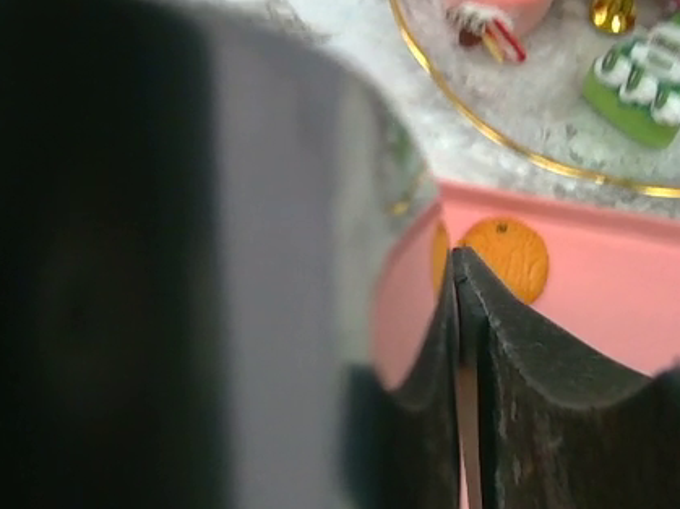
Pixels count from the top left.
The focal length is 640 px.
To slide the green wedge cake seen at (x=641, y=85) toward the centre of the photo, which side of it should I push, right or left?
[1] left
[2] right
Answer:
2
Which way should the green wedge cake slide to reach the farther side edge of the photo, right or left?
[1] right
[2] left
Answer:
2
